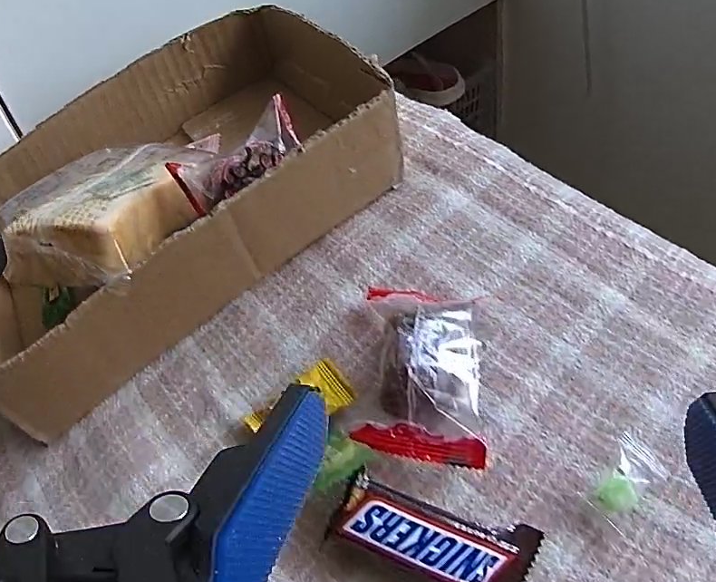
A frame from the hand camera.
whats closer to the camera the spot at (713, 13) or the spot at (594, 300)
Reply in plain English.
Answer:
the spot at (594, 300)
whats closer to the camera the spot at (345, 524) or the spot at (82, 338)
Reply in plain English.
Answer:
the spot at (345, 524)
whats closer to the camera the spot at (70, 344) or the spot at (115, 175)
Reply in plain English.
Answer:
the spot at (70, 344)
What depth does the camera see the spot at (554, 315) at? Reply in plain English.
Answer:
About 24.1 centimetres.
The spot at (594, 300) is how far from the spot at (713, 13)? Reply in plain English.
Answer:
They're about 44.9 centimetres apart.
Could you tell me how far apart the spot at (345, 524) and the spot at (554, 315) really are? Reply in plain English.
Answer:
Estimated: 13.0 centimetres.
